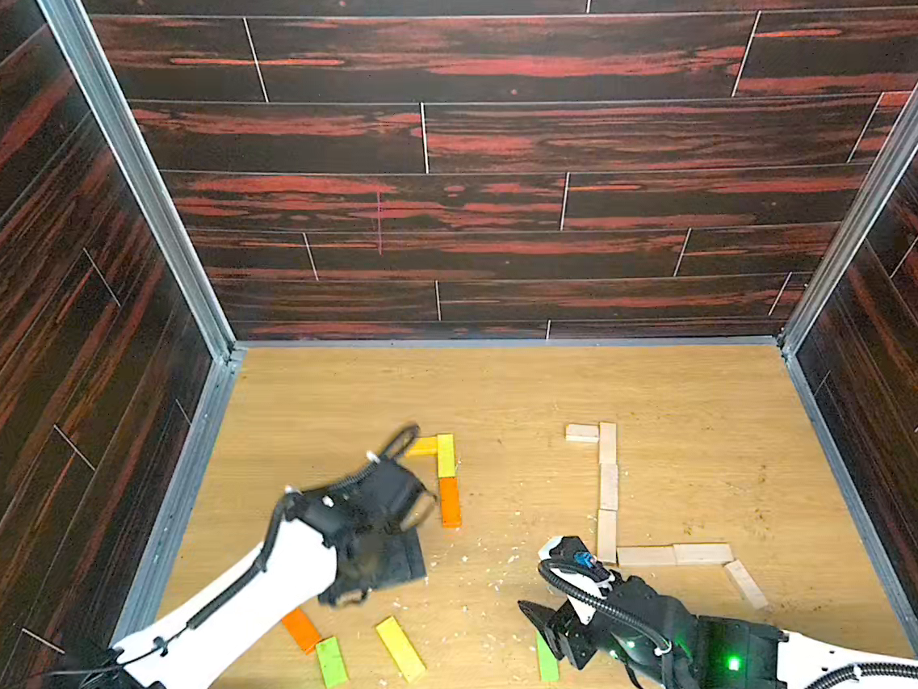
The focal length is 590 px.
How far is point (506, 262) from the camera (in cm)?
108.6
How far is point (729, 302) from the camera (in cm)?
118.0
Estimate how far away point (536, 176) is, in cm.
94.5
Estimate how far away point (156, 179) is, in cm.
96.0
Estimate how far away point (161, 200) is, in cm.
98.1
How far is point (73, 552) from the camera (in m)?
0.822
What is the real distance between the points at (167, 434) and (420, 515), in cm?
60.6
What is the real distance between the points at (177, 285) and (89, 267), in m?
0.246
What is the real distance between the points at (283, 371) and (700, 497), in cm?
81.4
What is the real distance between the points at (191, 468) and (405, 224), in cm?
58.3
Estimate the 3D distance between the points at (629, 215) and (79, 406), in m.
0.884
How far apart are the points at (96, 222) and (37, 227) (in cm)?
12.8
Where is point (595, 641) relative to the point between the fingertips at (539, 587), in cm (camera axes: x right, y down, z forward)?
4.9, 2.6, -10.3
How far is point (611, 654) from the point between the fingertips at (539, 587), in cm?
14.0
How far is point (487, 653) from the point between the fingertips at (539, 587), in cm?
17.4
